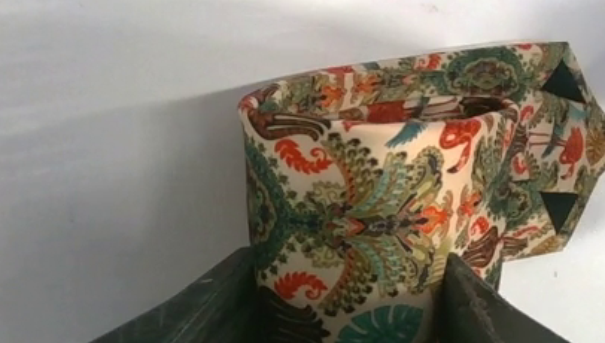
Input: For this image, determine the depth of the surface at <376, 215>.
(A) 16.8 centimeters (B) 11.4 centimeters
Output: B
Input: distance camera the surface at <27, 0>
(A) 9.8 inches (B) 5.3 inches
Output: B
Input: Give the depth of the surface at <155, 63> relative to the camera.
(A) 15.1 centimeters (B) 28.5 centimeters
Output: A
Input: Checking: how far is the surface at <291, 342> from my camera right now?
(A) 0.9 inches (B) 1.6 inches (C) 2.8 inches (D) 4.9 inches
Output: D
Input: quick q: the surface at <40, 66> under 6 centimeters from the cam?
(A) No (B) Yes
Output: A
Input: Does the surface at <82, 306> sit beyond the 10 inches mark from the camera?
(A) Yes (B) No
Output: B
